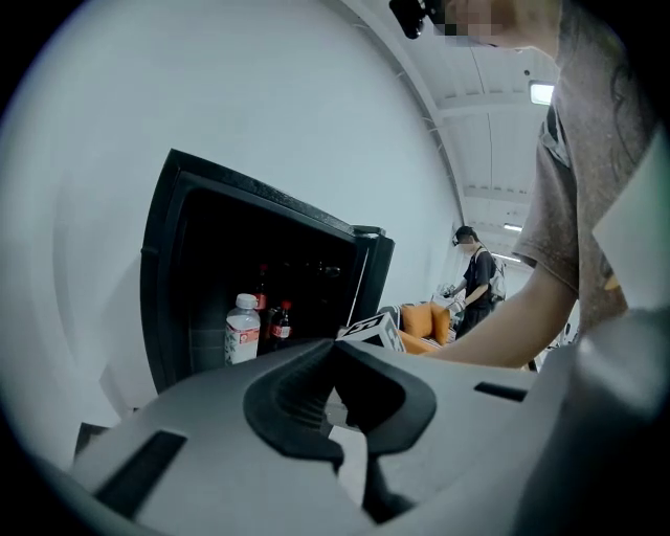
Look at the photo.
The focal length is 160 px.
In the depth comparison of pixel x=389, y=227 and pixel x=414, y=246, the closer one is pixel x=389, y=227.
Looking through the camera, pixel x=358, y=192 is about 85.7 cm away.
From where the picture was taken, pixel x=342, y=130 is about 68.2 cm away.
A straight line from pixel x=429, y=176 to pixel x=342, y=130 would be 142.6 cm long.
Relative to the camera, pixel x=416, y=230 sits at a depth of 151.2 cm.
